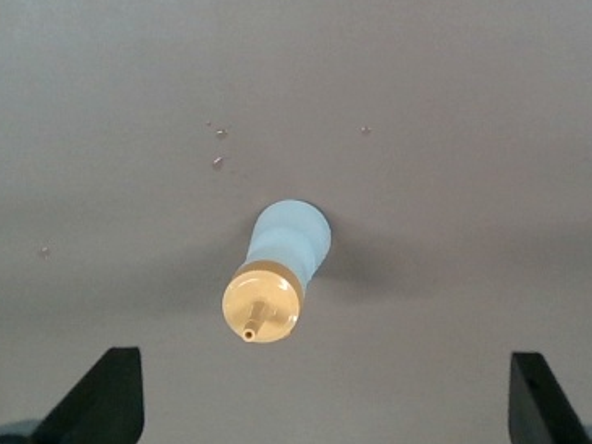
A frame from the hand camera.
Along the approach direction, how far must the gripper still advance to reach the bottle at 261,305? Give it in millimetres. Just the number.
251
Looking at the image, how far left or right of the fingertips is the bottle at 261,305? Give it in millimetres.
61 left
